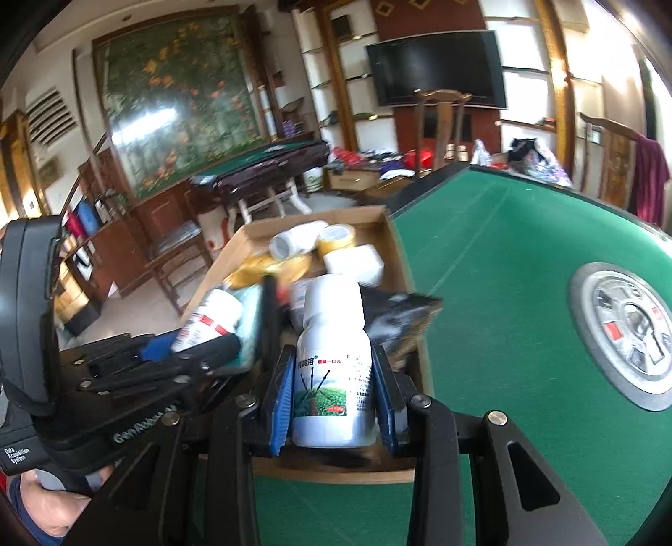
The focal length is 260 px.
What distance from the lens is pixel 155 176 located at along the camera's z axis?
2.072m

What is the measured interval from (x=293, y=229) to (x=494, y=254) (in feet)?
0.806

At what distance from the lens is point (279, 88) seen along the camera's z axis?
2653 millimetres

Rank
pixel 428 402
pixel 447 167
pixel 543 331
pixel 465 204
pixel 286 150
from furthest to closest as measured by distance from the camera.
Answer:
pixel 286 150
pixel 447 167
pixel 465 204
pixel 543 331
pixel 428 402

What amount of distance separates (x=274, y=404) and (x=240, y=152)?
3.286m

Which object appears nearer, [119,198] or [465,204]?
[465,204]

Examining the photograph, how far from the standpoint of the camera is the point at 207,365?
13.2 cm

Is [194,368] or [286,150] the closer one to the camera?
[194,368]

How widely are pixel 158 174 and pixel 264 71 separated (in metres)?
1.876

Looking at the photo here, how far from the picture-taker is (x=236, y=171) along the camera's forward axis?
1330 millimetres

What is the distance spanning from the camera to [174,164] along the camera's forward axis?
7.171 feet

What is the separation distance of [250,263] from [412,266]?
0.598 ft

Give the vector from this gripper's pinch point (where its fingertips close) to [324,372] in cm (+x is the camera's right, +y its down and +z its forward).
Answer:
(-0.5, -0.4, -3.6)

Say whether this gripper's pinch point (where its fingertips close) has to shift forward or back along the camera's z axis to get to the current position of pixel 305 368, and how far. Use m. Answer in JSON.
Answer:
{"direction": "back", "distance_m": 0.032}

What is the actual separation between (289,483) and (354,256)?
0.213 metres

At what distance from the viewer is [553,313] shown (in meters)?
0.186

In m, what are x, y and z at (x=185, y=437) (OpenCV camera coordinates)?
(-0.046, 0.047, 0.059)

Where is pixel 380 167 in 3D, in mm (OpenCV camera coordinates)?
(430, -1097, 2209)

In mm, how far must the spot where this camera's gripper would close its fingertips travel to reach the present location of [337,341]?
31

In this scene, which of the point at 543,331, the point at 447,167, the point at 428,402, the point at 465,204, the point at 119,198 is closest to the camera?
the point at 428,402

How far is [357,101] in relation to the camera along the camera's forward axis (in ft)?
7.486

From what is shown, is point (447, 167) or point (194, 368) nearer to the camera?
point (194, 368)

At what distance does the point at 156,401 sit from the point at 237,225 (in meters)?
2.468

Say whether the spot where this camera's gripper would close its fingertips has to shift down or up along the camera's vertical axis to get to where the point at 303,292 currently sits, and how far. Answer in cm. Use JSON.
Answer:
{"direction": "up", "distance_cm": 3.0}

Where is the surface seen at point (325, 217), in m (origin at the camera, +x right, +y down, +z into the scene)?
(-0.012, -0.088, 0.328)

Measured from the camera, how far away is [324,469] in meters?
0.121

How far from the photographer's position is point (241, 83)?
7.504 ft
